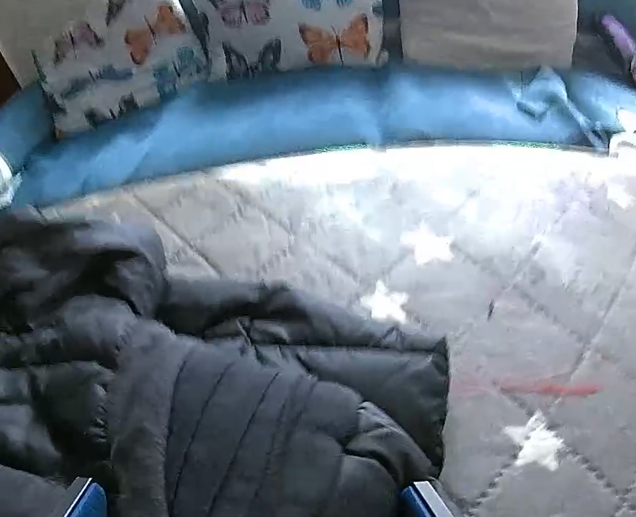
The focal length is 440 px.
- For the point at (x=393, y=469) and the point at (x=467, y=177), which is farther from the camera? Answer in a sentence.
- When the point at (x=393, y=469) and the point at (x=467, y=177) are compared by camera distance, the farther is the point at (x=467, y=177).
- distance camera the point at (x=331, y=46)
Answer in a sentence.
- The distance between the lens and the point at (x=331, y=46) is 1.354 meters.
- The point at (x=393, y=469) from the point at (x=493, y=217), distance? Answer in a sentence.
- As the crow flies, the point at (x=393, y=469) to the point at (x=493, y=217) is 0.204 meters.
